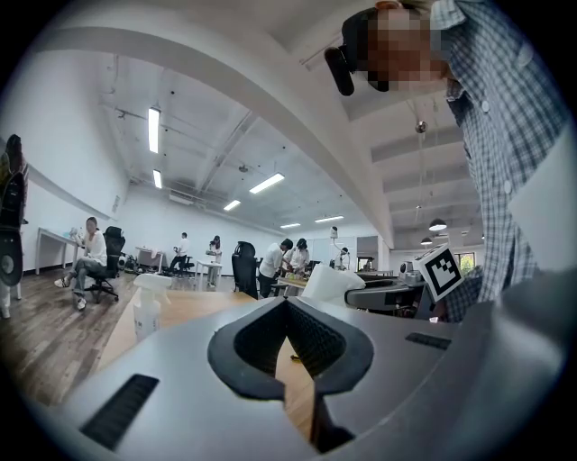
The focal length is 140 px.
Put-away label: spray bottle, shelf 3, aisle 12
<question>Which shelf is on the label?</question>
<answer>The label says shelf 3.</answer>
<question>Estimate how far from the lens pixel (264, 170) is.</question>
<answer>approximately 12.4ft</answer>
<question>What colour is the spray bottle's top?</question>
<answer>White</answer>
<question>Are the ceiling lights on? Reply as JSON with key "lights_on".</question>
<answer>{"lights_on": true}</answer>
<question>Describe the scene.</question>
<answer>A wide fisheye view shows a bright, open workspace with several people sitting or standing around tables. A gripper with dark jaws is in the foreground above a wooden tabletop, with a spray bottle nearby. On the right, a person in a checked shirt leans in close to the camera.</answer>
